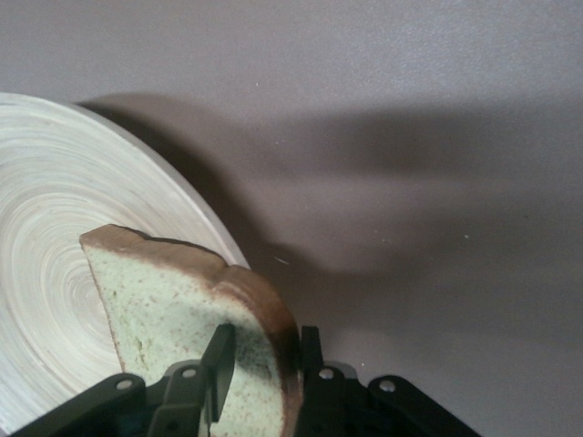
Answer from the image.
1. What distance separates the plate located at 55,237 from the camera (centimetres)? Digits only.
23.4
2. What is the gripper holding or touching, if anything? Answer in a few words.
A slice of bread
3. How far is the spot at pixel 97,235 from where the picture was taken (centimetres)? Digits only.
19.6
4. Please report the distance between the lens and the bread located at 174,319. (Unit: centimetres) Digits only.
17.0
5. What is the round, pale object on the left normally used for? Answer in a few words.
Serving or holding food
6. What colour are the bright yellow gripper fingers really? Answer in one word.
Black
